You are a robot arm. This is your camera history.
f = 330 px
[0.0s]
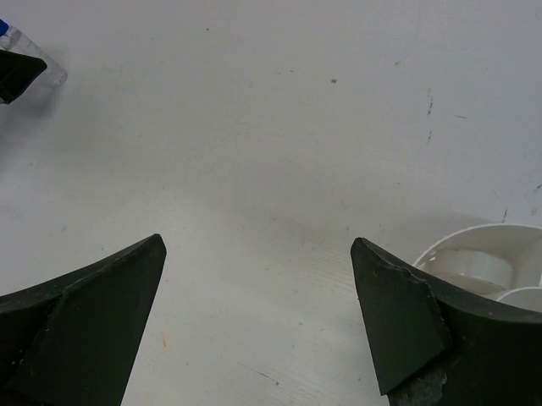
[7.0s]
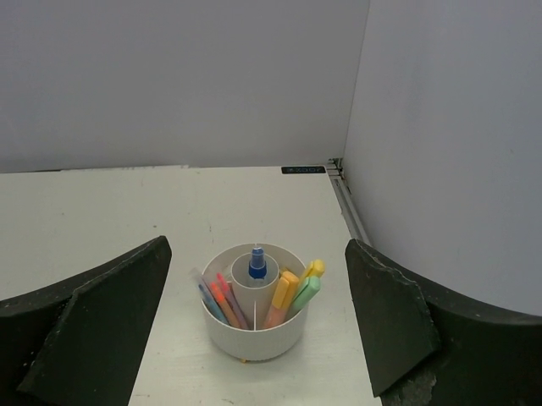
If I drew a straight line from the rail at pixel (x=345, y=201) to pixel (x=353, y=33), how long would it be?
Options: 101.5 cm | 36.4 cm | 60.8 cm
36.4 cm
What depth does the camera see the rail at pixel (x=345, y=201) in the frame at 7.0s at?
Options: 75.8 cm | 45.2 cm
75.8 cm
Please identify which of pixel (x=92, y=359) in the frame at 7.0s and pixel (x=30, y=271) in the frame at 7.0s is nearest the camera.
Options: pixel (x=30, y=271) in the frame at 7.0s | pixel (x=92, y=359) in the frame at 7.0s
pixel (x=92, y=359) in the frame at 7.0s
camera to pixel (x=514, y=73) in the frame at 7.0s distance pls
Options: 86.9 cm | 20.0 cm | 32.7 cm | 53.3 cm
32.7 cm
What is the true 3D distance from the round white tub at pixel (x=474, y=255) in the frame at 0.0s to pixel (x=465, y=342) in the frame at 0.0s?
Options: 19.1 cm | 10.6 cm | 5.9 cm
19.1 cm
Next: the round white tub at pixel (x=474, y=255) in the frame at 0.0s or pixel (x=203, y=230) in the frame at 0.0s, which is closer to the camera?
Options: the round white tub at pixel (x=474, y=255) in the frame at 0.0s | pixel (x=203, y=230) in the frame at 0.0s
the round white tub at pixel (x=474, y=255) in the frame at 0.0s
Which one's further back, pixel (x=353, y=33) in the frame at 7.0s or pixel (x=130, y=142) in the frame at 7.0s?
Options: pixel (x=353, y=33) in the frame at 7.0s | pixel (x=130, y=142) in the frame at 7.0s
pixel (x=130, y=142) in the frame at 7.0s
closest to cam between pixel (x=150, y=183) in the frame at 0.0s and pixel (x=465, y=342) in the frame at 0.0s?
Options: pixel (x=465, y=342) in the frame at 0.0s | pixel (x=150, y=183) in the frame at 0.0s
pixel (x=465, y=342) in the frame at 0.0s
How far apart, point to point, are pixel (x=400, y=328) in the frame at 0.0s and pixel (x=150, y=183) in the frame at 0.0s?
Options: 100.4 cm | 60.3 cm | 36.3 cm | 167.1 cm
36.3 cm
